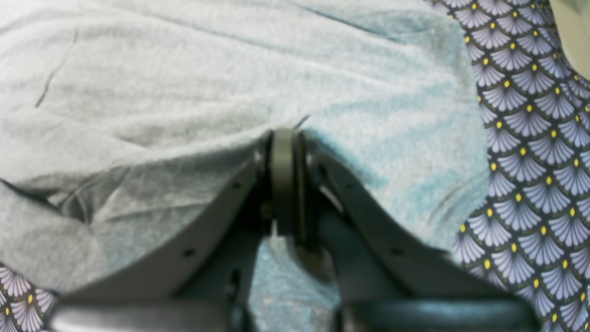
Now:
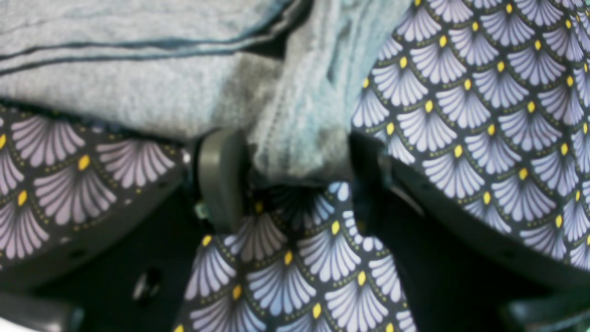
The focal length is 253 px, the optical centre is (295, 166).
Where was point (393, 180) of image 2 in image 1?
on the gripper
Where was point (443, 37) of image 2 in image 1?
[486, 261]
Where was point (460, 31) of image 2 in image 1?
[500, 255]
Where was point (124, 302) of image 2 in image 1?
on the gripper
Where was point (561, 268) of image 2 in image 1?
on the gripper
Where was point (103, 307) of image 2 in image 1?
on the gripper
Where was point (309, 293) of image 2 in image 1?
out of view
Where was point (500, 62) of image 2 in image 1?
[538, 282]
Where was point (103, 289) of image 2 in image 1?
on the gripper
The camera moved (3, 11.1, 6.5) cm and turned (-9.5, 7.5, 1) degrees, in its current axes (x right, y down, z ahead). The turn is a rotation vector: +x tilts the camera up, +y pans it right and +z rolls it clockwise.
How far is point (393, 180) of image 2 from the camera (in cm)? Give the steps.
Match in image 1: it moves with the camera, so can't triangulate
Depth by eye ≈ 8.1 cm
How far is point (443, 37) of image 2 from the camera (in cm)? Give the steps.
Match in image 1: (486, 261)
Lens distortion: small
Without the rotation = (486, 261) rotated by (9.5, -7.5, -1) degrees = (433, 207)
Shift in y = 207 − 37 = 170 px
Pixels from centre = 207 − 166 = 41 px
Depth = (focal length × move down − pixels from centre × move ahead) ÷ shift = (253 × 11.1 − 41 × 6.5) ÷ 170 = (2808.3 − 266.5) ÷ 170 = 2541.8 ÷ 170 = 15.0 cm
